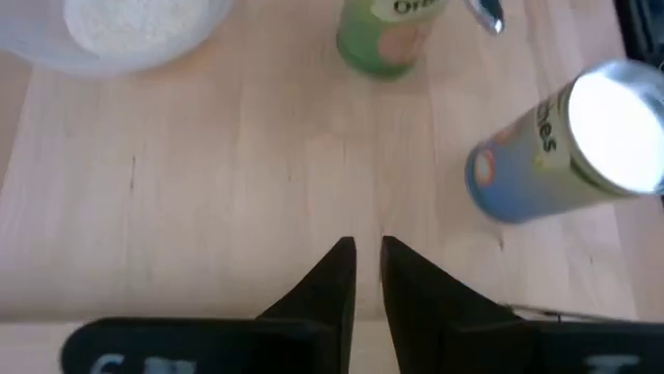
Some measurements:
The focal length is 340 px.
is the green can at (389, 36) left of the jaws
no
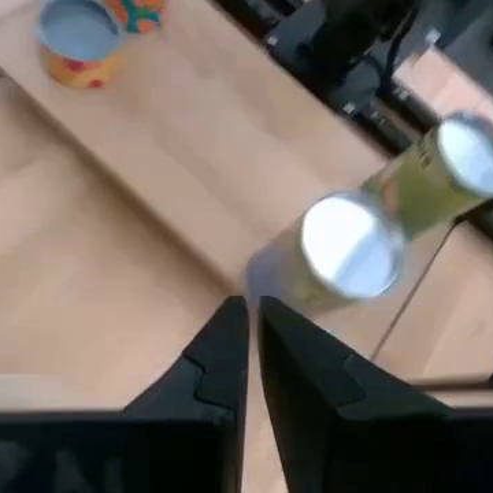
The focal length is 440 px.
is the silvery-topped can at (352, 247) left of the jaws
no
